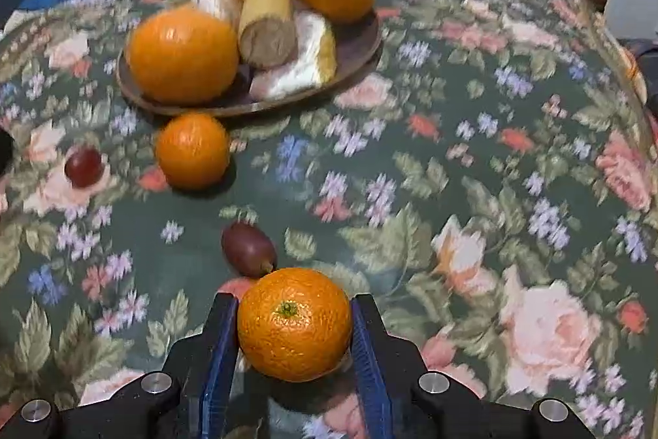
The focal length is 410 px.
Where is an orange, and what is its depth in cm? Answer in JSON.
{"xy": [293, 320], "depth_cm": 10.2}
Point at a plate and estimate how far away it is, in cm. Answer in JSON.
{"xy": [358, 42], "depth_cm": 25.1}
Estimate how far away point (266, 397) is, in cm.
13.4
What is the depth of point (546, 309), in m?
0.159
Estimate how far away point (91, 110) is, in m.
0.253
